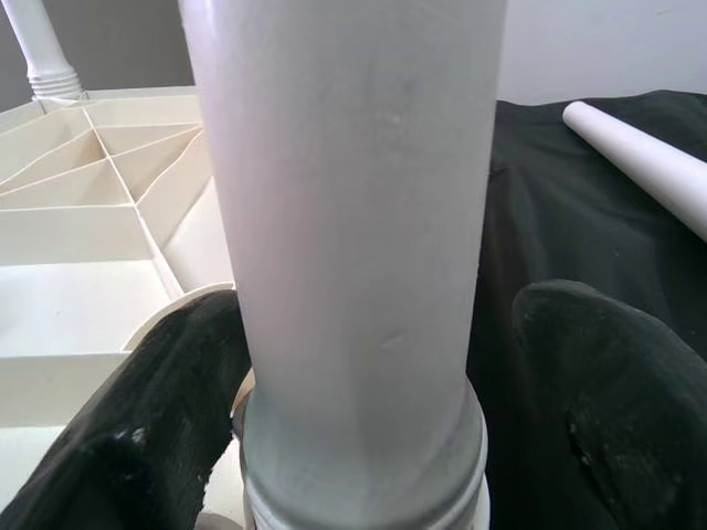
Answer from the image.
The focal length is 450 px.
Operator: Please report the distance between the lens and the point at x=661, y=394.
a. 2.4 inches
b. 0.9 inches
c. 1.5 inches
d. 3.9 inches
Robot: a. 2.4 inches
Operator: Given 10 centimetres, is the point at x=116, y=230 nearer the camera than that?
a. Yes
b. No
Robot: b. No
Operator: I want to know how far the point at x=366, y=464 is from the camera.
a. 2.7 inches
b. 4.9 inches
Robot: a. 2.7 inches
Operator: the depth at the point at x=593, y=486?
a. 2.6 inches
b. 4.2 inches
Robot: a. 2.6 inches
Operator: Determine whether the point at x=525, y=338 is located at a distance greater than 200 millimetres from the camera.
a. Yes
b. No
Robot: b. No
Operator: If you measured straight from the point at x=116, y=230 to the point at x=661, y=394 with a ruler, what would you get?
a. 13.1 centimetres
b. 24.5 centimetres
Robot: b. 24.5 centimetres
